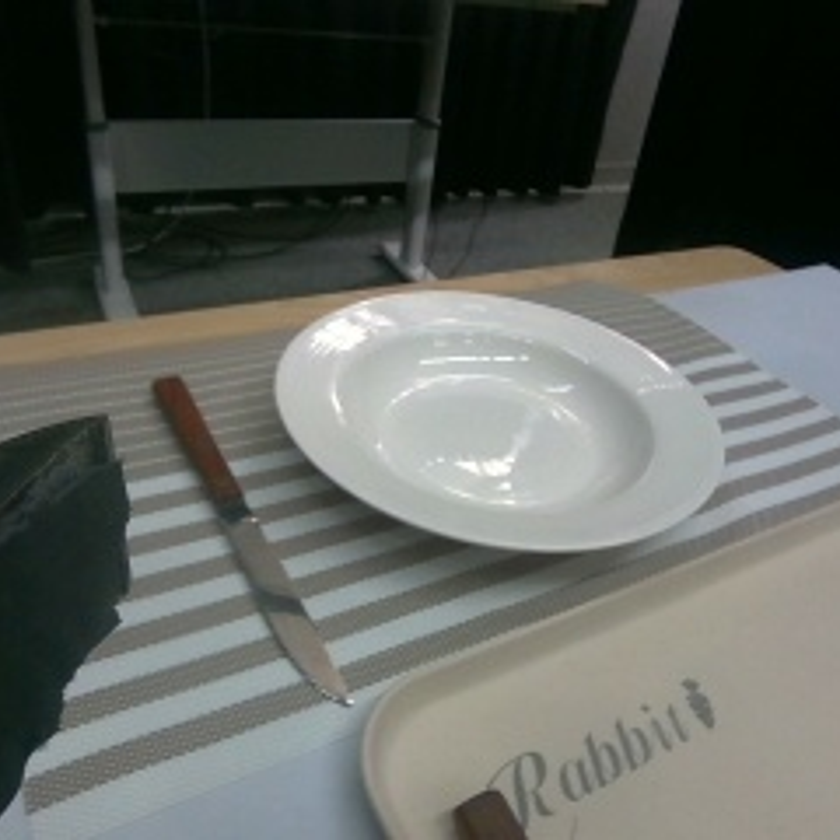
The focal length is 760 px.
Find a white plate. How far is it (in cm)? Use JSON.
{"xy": [498, 414], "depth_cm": 40.2}
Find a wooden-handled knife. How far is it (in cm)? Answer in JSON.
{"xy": [246, 533], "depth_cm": 31.0}
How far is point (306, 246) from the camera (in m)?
2.080
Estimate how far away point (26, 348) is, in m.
0.443
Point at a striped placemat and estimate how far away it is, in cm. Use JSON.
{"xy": [194, 596], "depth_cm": 28.5}
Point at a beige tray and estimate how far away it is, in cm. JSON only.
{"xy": [733, 701], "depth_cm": 27.5}
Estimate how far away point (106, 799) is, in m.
0.221
